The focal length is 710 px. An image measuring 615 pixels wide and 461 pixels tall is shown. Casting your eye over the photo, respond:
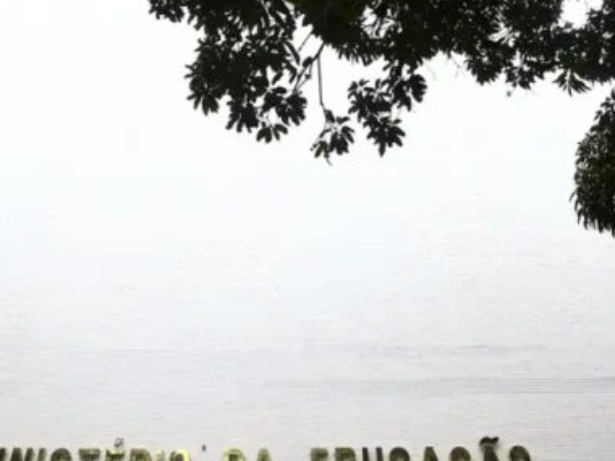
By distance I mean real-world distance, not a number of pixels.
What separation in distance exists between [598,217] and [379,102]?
1.65 meters

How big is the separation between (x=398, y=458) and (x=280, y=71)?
3.63m

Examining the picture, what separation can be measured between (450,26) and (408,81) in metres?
0.67

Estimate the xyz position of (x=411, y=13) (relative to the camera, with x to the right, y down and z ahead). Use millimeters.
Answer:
(733, -1550, 5231)

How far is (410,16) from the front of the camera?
5.08 m

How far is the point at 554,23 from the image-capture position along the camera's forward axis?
5.73 m

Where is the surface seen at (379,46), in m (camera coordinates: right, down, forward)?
(0.51, -1.34, 5.28)

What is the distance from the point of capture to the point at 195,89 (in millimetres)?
4775

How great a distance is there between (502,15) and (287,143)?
3991 millimetres

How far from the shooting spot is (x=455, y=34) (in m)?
5.48

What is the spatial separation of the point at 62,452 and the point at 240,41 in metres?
4.03

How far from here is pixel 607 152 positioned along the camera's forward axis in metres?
4.91

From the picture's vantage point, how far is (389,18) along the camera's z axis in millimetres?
5387

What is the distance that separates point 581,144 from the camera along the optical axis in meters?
5.26

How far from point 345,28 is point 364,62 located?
75 cm

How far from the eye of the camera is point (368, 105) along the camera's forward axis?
5201mm

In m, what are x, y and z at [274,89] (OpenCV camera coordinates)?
(-0.24, -0.95, 4.85)

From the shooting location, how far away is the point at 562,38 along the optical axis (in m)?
5.55
